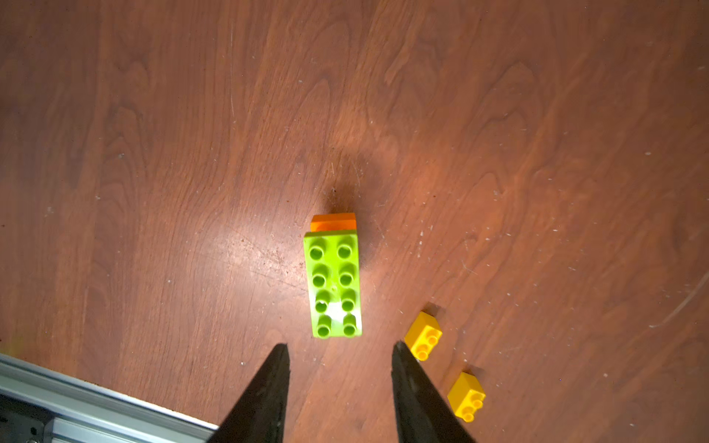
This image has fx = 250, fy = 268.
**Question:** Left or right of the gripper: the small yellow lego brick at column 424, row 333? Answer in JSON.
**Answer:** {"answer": "right"}

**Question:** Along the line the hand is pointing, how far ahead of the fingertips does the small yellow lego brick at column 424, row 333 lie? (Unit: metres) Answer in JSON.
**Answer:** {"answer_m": 0.088}

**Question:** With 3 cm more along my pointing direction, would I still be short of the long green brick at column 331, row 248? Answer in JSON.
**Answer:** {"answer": true}

